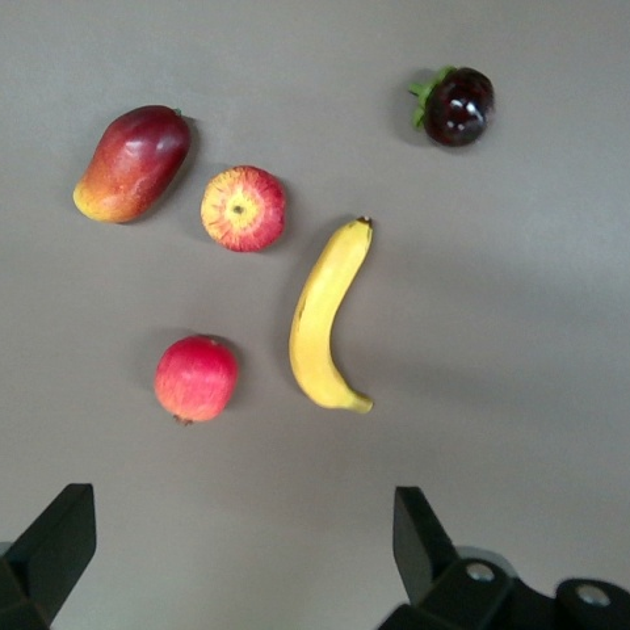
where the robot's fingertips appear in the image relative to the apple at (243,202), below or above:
below
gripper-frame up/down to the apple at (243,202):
up by 14 cm
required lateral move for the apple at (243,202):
left
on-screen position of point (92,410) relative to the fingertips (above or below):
above
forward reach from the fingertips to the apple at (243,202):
27 cm
